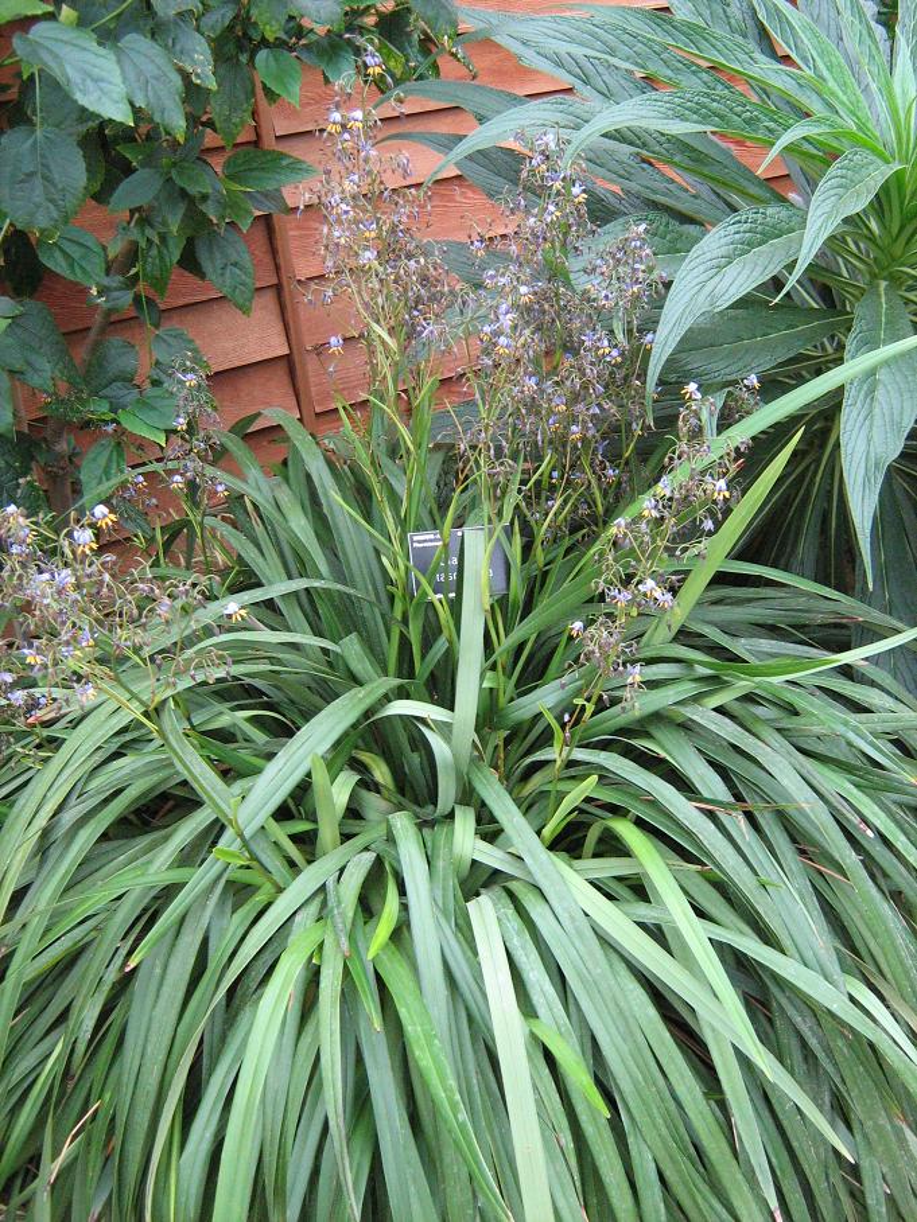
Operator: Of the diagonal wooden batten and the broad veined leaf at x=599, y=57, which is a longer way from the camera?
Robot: Comparing how far the diagonal wooden batten and the broad veined leaf at x=599, y=57 are from the camera, the farther is the diagonal wooden batten.
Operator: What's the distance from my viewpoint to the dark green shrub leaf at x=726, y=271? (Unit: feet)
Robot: The z-distance from the camera to the dark green shrub leaf at x=726, y=271 is 5.0 ft.
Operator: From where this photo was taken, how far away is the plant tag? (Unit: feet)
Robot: Seen from the camera, the plant tag lies at a depth of 5.4 ft.
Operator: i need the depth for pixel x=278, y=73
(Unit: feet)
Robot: Looking through the camera, pixel x=278, y=73 is about 6.0 ft away.
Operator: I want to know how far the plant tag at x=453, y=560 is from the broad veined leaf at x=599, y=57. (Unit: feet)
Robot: The plant tag at x=453, y=560 and the broad veined leaf at x=599, y=57 are 1.8 ft apart.
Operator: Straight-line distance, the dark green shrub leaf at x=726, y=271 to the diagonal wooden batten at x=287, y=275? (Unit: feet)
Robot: The distance from the dark green shrub leaf at x=726, y=271 to the diagonal wooden batten at x=287, y=275 is 3.0 ft.
